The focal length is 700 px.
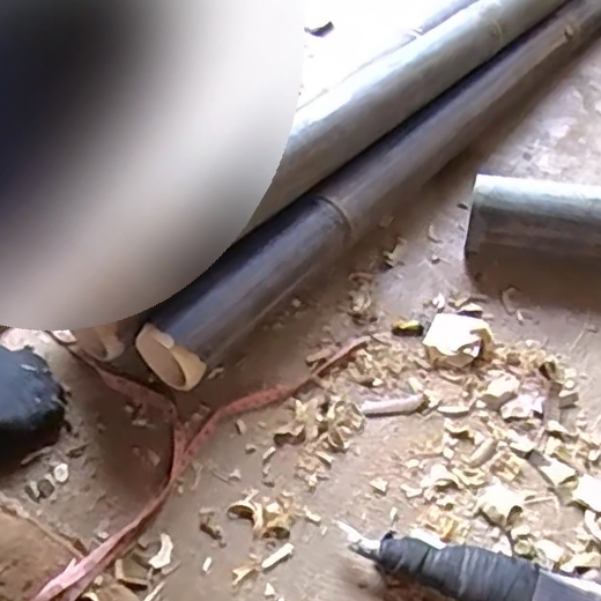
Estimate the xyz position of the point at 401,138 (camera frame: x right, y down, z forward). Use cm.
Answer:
(10.0, -16.0, 67.3)

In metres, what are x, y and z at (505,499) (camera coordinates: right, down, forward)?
(0.153, 0.148, 0.521)

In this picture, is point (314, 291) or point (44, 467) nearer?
point (44, 467)

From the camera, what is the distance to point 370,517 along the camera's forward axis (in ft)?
1.72

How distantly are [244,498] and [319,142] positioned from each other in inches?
11.74

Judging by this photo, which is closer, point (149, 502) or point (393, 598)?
point (393, 598)

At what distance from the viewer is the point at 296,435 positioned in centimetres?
56.7

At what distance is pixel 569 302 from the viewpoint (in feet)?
2.08

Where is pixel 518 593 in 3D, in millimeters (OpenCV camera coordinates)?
(143, 191, 462)

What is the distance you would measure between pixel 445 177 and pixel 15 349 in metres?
0.46

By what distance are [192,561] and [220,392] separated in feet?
0.45

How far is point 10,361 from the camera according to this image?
0.61m

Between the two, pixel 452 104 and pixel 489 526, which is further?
pixel 452 104

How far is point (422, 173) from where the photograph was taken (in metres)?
0.72

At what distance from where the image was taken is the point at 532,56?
802mm

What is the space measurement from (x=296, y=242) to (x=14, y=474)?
28.5cm

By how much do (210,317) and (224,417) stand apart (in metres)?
0.09

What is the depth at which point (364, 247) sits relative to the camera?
0.69 m

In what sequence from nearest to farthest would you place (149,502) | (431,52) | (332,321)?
1. (149,502)
2. (332,321)
3. (431,52)

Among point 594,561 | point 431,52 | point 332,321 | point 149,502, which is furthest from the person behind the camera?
point 431,52

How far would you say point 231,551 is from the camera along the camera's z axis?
51.4 centimetres

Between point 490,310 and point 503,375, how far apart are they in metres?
0.07

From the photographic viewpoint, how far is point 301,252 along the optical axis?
58.8cm
